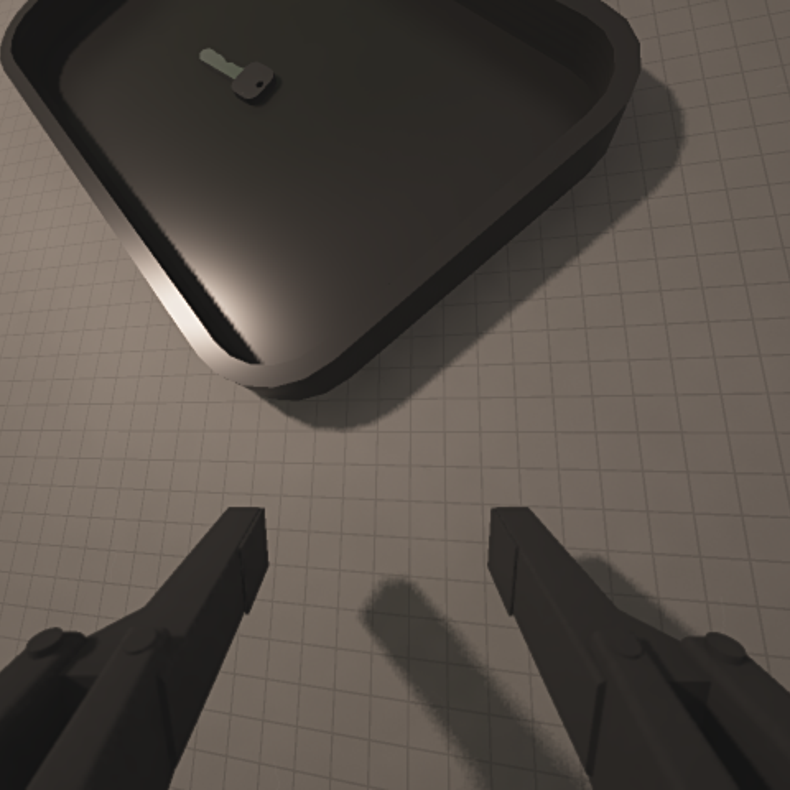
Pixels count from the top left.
1. nearest to the jaws — the tray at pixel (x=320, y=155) or the key?
the tray
2. distance from camera to the spot at pixel (x=236, y=688)?
13.5 centimetres
3. The spot at pixel (x=122, y=578) — how far ahead of the fingertips along the approach axis?
3.5 centimetres
4. What lateral offset do the fingertips have to make up to be aligned with the spot at pixel (x=122, y=578)?
left by 10.1 centimetres
